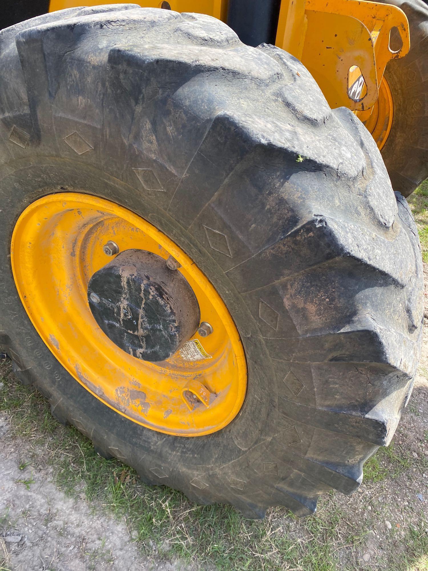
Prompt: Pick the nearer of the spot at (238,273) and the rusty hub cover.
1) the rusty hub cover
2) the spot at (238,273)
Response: 2

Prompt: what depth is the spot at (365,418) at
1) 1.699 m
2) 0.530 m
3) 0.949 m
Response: 3

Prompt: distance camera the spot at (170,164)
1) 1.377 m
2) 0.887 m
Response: 2

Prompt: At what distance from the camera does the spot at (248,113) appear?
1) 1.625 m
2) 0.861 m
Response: 2

